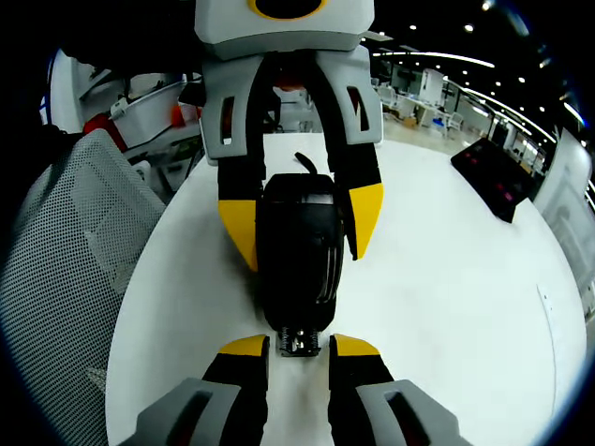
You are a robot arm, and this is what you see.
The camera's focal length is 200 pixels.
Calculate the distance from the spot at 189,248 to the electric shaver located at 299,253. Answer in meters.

0.142 meters.

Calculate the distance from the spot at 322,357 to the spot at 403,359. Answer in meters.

0.063 meters.

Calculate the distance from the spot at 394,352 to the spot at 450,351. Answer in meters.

0.057 meters.

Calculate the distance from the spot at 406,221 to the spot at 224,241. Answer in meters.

0.204 meters.

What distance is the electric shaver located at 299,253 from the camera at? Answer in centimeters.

9.6 centimeters.

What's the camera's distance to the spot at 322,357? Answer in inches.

4.5 inches.

